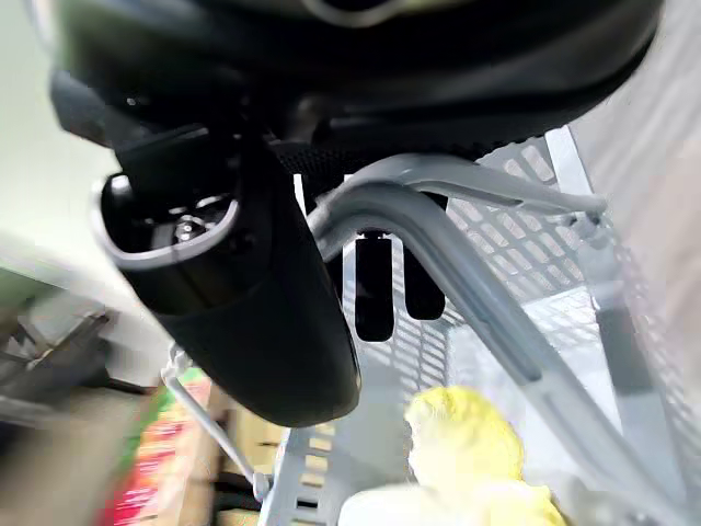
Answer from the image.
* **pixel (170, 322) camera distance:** 61 mm
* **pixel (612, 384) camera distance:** 156 mm
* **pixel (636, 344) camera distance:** 155 mm
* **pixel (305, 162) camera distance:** 72 mm
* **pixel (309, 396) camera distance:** 79 mm
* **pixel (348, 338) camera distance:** 81 mm
